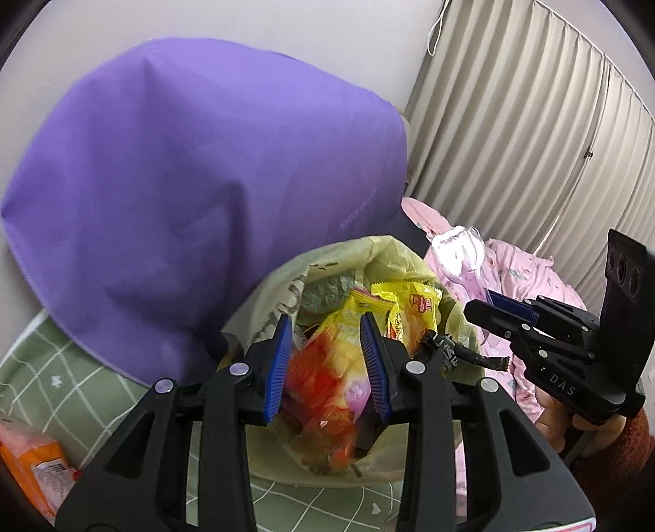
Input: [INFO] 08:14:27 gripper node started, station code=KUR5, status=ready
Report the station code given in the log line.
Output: The station code is KUR5.
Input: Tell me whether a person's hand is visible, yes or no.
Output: Yes, at the right.
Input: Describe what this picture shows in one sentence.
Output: Black gripper jaws are in front of an open bag holding colourful snack wrappers, with a large fabric item behind it, patterned cloths around it, a pleated curtain in the background and a hand holding a second black device at the right.
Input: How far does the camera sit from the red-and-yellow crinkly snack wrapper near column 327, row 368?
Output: 0.165 meters.
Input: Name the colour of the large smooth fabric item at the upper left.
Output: It is purple.
